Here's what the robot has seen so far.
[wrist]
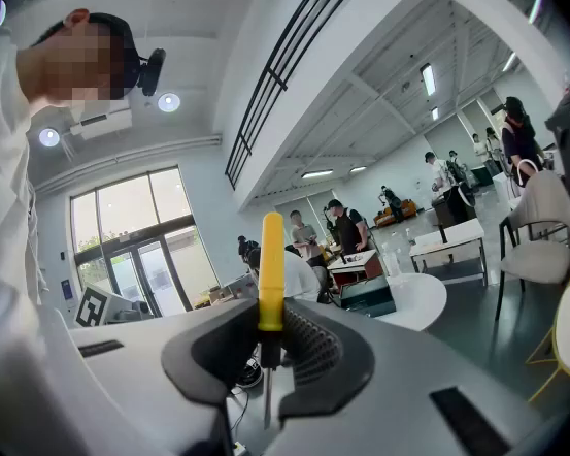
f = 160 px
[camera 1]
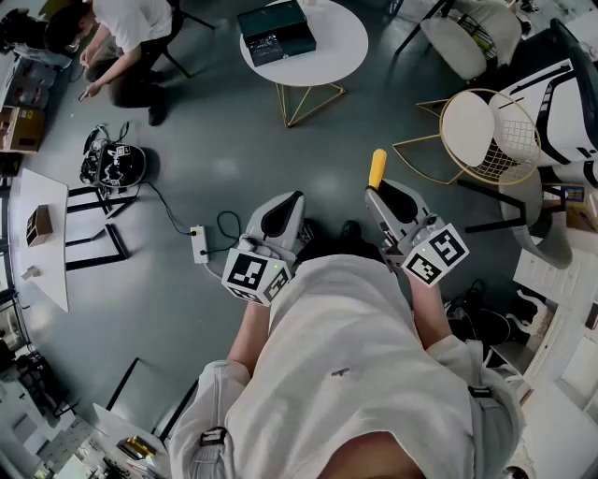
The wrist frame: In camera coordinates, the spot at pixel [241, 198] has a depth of 3.9 meters.
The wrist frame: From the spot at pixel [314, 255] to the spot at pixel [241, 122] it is 3.2 meters.
